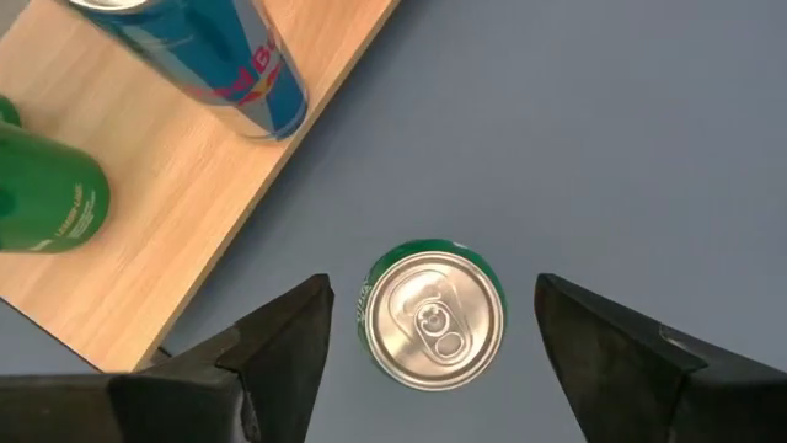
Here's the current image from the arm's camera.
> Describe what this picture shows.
Two black gripper fingers are open on either side of an upright green drink can on a grey surface, with a Red Bull can and green drink containers on a light wooden board at the upper left.
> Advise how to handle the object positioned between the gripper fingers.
Close the fingers evenly around its sides with gentle force so the thin metal doesn't dent, and keep it upright.
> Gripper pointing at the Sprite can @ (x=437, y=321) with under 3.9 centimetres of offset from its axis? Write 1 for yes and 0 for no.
1
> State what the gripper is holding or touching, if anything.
The gripper isn't holding or touching anything.
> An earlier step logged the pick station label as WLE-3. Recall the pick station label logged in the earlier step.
WLE-3
